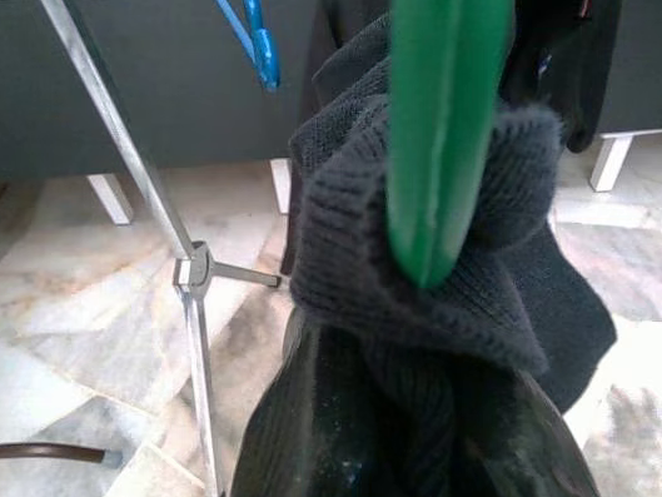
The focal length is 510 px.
Estimate the camera's range to the point at <637, 377>. (Unit: centimetres) -> 83.1
What's the depth to the point at <0, 279> in centimetres? -> 112.4
Depth to the point at <239, 218>, please. (Unit: centimetres) -> 118.1
Camera distance of the point at <90, 41> in centimetres? -> 48.3
How much is the distance from the point at <637, 377> to the point at <90, 41> in centimetres? -> 92.0
